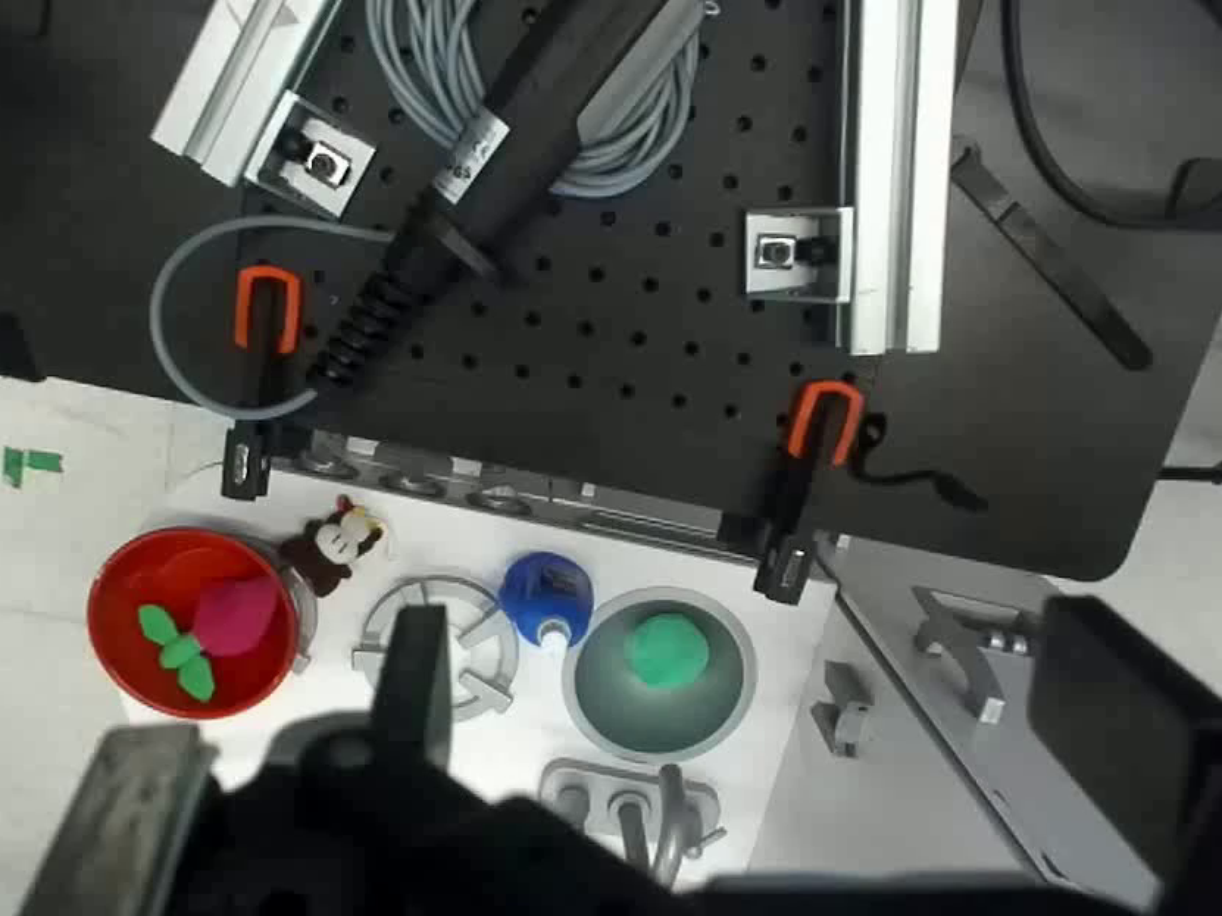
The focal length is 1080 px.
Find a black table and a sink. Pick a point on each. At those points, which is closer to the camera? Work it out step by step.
Black table: pixel (566, 353), depth ≈ 51.0 cm
Sink: pixel (663, 734), depth ≈ 94.0 cm
Compare the depths: 51.0 < 94.0
Closer: black table
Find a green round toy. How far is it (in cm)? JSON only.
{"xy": [669, 650], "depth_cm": 92.2}
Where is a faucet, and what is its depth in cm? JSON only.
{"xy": [672, 819], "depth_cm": 93.6}
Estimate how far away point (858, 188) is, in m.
0.460
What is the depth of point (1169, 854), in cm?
13.1
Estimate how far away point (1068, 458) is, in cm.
53.3
